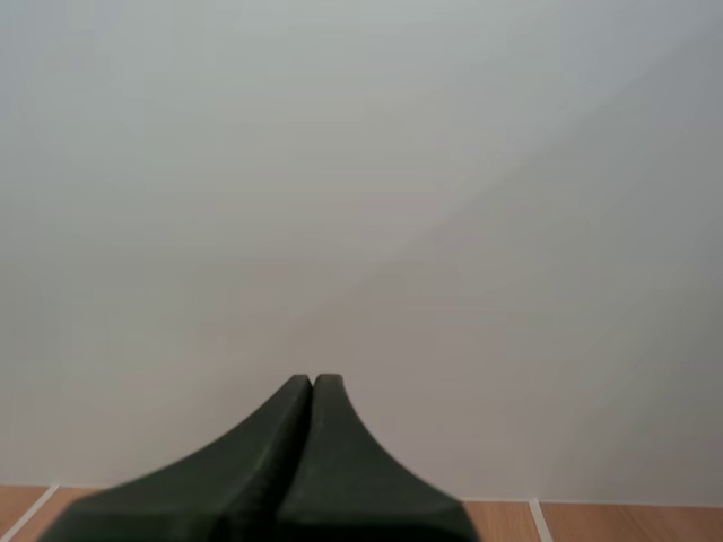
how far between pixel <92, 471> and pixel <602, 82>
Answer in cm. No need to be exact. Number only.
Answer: 72
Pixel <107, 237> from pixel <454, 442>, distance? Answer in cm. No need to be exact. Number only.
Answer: 44
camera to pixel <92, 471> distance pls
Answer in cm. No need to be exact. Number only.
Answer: 57
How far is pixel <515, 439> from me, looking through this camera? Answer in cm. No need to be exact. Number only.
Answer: 50
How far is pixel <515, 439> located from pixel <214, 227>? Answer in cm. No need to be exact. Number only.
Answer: 40
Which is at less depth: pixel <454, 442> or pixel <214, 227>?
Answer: pixel <214, 227>
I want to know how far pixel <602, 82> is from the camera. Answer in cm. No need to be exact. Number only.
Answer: 35
